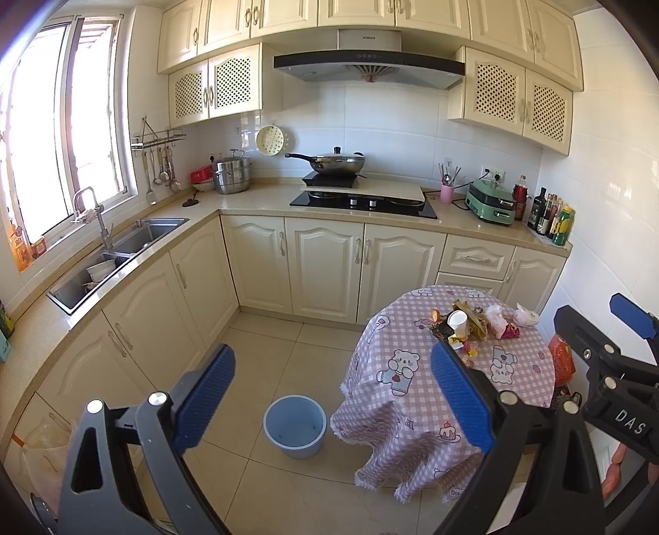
### Of the wok at pixel (330, 163) and the crumpled pink-white bag at pixel (525, 316), which lies nearer to the camera? Reply in plain English.
Closer: the crumpled pink-white bag

### Between the white paper cup at pixel (459, 323) and the spot at pixel (377, 180), which is nearer the lens? Reply in plain English.
The nearer one is the white paper cup at pixel (459, 323).

### Depth comparison between the spot at pixel (428, 405) and the spot at pixel (290, 129): which is farther? Reply in plain English.
The spot at pixel (290, 129) is further away.

### Estimate the true distance between the wok at pixel (330, 163) and the crumpled pink-white bag at pixel (525, 316). Reply in plain English.
About 113 cm, straight-line.

### dist the spot at pixel (330, 105) to the spot at pixel (428, 405)? Reply in plain English.
The distance is about 166 cm.

### For this image, determine the depth of the spot at pixel (290, 368). Reply in plain English.
The camera is 135 cm from the spot at pixel (290, 368).

### i need the depth for the spot at pixel (333, 479)
Reply in plain English.
Its depth is about 83 cm.

